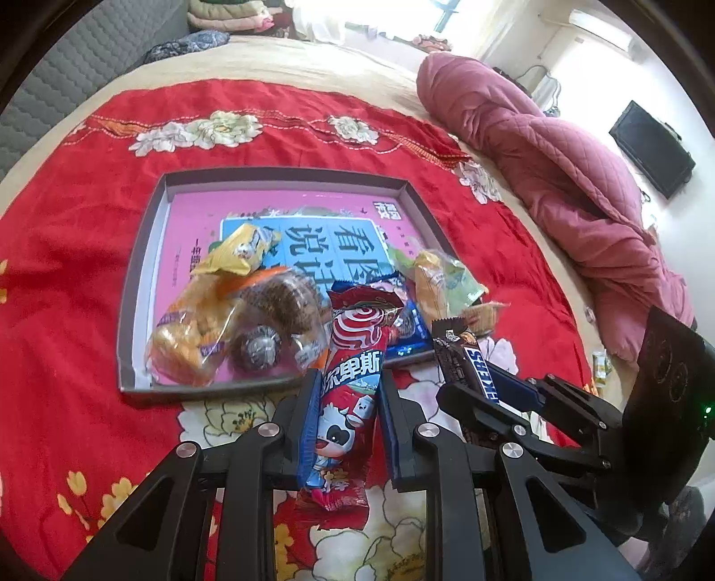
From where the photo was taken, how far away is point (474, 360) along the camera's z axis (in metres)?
0.142

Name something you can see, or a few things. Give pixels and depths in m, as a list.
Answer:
- red milk-candy wrapper [351,393]: 0.103 m

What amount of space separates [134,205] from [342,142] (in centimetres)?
31.3

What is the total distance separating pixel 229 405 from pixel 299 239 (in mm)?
164

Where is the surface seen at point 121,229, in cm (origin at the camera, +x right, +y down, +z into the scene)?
(-22.1, -7.4, 18.7)

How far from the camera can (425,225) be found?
0.314 m

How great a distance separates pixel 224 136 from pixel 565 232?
68.6cm

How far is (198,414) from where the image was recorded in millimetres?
149

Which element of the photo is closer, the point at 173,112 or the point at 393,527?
the point at 393,527

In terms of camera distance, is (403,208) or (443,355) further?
(403,208)

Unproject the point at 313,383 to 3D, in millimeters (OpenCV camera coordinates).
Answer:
(-15, 31, 107)

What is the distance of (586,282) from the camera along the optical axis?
0.486 m

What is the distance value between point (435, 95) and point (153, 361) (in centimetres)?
85.8

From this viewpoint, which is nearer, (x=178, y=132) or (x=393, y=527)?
(x=393, y=527)

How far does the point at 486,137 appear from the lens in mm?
598

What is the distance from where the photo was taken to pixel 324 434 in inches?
3.80

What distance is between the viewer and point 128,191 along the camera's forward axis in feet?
0.690

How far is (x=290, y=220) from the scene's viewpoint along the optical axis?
0.877 feet
